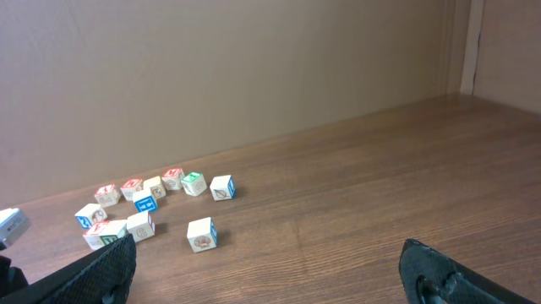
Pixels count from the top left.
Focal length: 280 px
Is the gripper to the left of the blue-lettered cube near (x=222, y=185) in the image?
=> no
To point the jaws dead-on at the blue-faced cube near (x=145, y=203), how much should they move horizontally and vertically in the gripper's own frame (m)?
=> 0.209 m left / 0.201 m down
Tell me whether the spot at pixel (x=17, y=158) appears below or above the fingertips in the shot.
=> above
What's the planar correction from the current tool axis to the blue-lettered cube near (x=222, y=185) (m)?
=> 0.075 m left / 0.164 m down
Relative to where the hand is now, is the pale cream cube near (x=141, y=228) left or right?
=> left
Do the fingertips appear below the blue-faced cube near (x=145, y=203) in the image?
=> yes
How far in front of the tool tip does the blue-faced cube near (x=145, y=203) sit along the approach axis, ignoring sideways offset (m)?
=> 0.312 m
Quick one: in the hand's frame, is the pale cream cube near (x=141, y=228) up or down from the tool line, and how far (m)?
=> 0.196 m down
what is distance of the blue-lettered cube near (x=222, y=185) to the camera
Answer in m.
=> 0.444 m
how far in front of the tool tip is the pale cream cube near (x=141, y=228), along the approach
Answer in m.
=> 0.241 m
